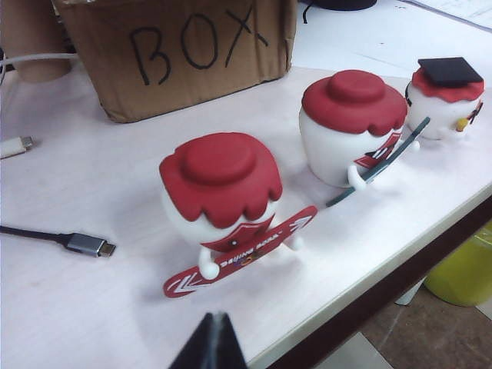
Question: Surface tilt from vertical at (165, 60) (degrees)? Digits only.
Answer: 0

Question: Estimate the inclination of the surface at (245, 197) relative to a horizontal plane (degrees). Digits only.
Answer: 38

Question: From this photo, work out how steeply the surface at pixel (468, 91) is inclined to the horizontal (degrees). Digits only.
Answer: 32

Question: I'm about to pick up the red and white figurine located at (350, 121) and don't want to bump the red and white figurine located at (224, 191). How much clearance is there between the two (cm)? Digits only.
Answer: 4

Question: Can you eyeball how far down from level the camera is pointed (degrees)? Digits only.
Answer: 45

